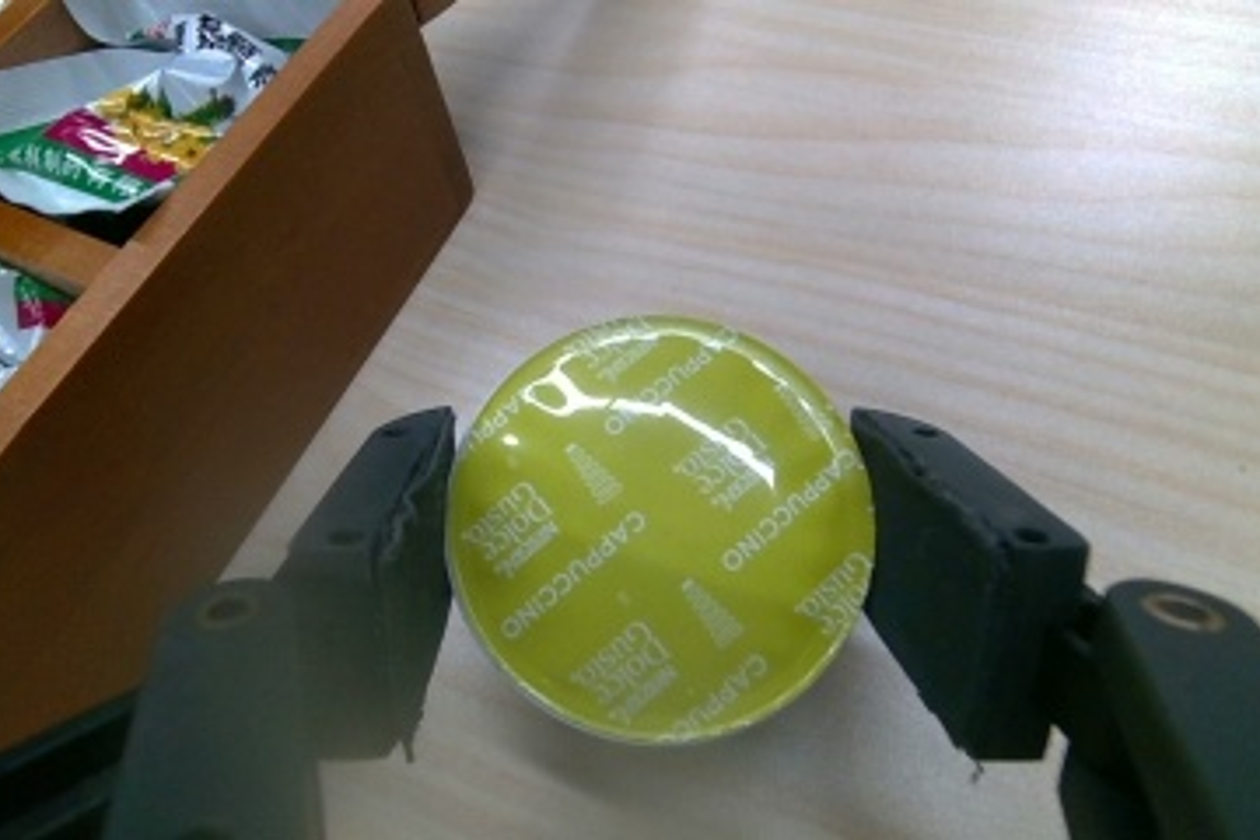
(1) Can I get the width of the yellow-green foil-topped coffee capsule?
Solution: Around 4.7 cm
(2) How far do you reckon the yellow-green foil-topped coffee capsule seen at [659, 530] is from the wooden compartment box seen at [85, 505]?
Solution: Around 8.1 cm
(3) Identify whichever of the yellow-green foil-topped coffee capsule and the wooden compartment box lies farther from the camera.
Solution: The wooden compartment box
